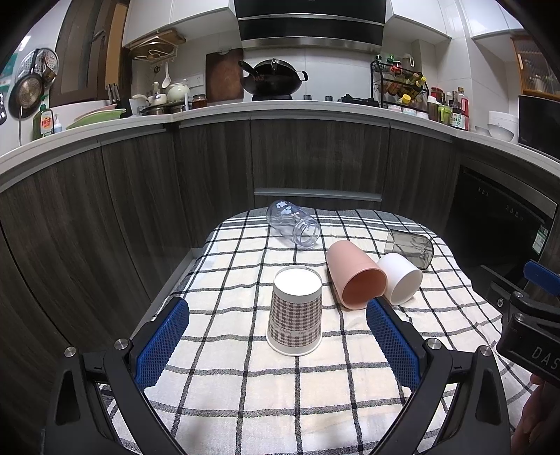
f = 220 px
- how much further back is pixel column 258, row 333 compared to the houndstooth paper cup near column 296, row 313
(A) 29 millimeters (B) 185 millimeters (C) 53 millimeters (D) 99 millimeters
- C
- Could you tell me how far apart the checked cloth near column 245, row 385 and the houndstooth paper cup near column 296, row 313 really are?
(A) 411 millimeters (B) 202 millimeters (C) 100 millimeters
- C
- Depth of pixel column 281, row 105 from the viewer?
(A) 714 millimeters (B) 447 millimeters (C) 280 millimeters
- A
